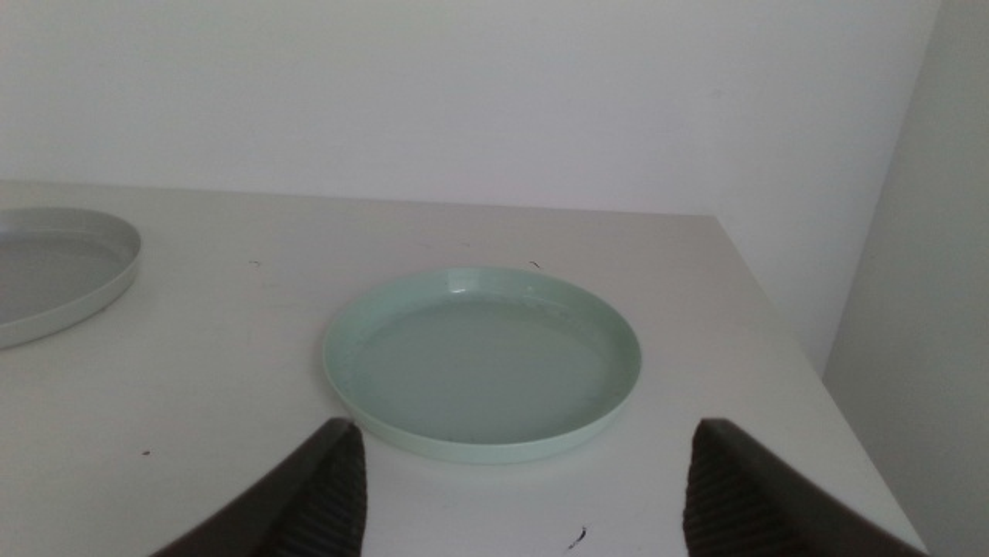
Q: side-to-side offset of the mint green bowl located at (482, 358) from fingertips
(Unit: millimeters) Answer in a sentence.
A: Centering the tool tip on the mint green bowl located at (482, 358) calls for a sideways translation of 15 mm to the left.
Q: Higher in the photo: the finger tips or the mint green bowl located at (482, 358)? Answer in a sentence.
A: The mint green bowl located at (482, 358) is higher in the photo.
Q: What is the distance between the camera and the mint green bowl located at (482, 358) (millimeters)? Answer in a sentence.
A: The depth at the mint green bowl located at (482, 358) is 428 mm.
